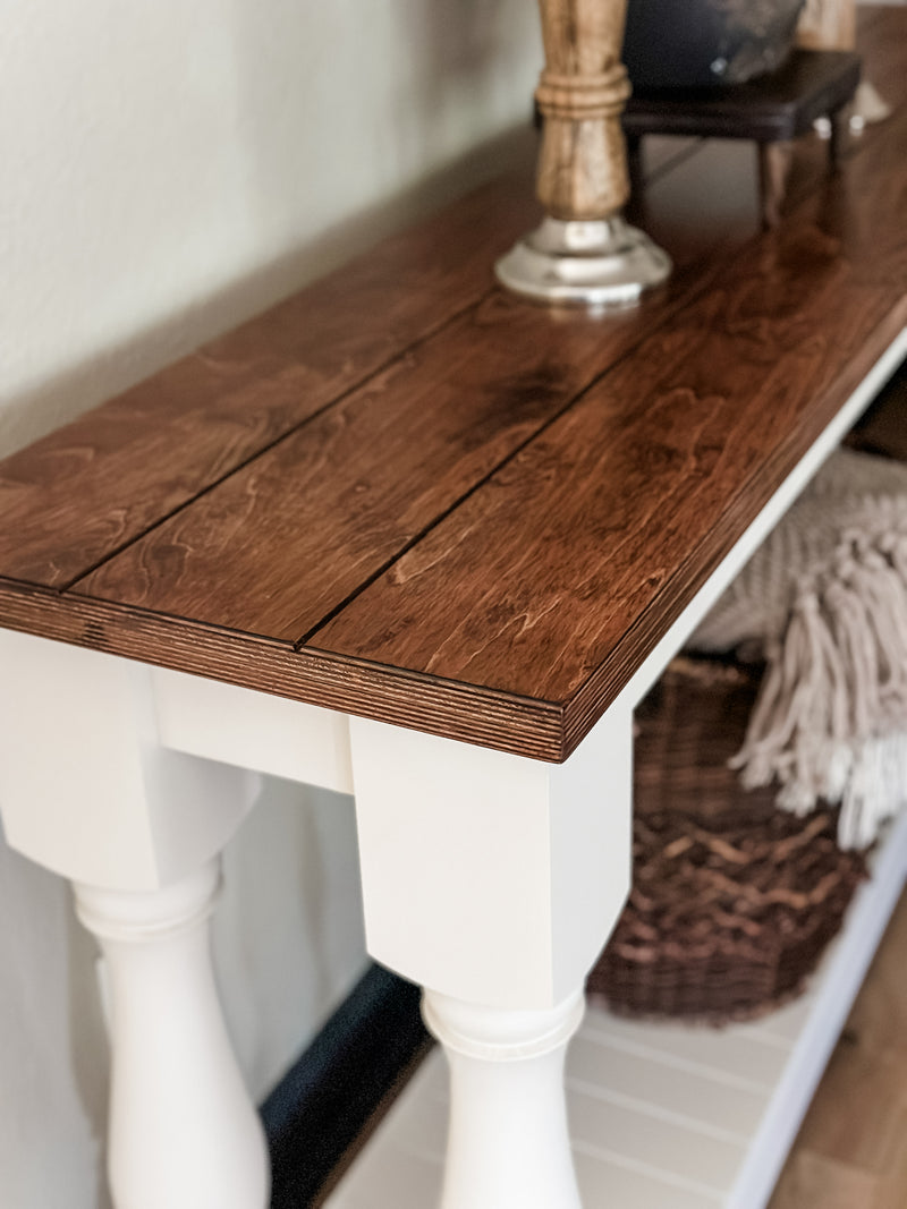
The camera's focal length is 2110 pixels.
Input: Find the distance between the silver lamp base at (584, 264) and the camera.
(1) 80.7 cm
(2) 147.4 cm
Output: 2
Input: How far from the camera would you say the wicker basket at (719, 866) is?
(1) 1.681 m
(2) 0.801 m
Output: 1
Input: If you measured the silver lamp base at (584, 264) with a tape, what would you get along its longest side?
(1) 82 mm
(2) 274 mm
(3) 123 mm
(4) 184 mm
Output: 3
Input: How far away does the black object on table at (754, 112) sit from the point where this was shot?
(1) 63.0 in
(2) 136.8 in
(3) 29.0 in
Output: 1
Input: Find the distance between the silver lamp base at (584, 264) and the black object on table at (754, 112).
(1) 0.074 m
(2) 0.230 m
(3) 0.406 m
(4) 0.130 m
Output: 2
